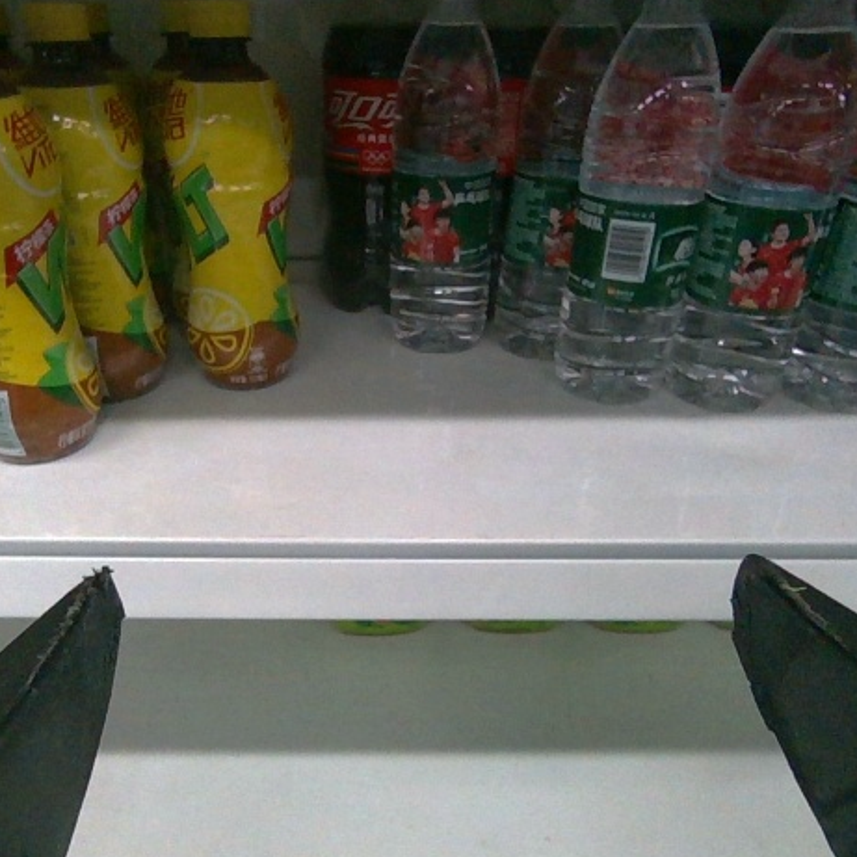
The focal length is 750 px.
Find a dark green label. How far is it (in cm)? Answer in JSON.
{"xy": [632, 248], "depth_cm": 38.4}
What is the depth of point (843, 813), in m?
0.083
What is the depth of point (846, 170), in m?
0.361
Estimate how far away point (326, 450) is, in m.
0.395
